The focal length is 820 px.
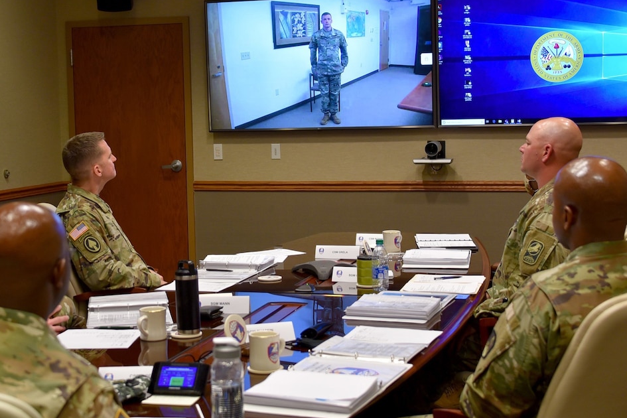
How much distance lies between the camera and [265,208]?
19.8ft

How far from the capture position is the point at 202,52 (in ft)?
19.8

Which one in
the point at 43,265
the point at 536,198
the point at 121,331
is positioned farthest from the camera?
the point at 536,198

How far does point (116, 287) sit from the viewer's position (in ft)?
10.9

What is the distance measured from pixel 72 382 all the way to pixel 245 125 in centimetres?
471

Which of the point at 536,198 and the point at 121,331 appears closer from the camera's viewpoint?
the point at 121,331

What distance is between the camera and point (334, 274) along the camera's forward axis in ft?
11.0

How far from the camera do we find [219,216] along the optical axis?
6.14 m

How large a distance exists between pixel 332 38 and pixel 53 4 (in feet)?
7.31

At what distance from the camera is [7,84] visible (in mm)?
5666

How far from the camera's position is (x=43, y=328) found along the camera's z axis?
1371 mm

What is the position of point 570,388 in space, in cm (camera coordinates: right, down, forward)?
(53, 37, 173)

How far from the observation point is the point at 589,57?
5.39m

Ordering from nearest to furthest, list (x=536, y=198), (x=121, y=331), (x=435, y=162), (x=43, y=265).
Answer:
(x=43, y=265)
(x=121, y=331)
(x=536, y=198)
(x=435, y=162)

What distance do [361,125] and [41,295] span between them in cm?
452

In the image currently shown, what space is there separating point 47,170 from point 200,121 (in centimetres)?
125

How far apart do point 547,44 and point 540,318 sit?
3989 millimetres

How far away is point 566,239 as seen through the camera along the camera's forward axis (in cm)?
199

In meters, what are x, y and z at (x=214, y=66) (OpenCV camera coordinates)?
(-0.71, -1.03, 5.92)

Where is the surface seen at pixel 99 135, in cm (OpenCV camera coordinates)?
(-94, -32, 359)

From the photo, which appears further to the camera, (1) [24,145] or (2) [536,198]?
(1) [24,145]

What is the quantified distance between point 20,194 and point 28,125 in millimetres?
526
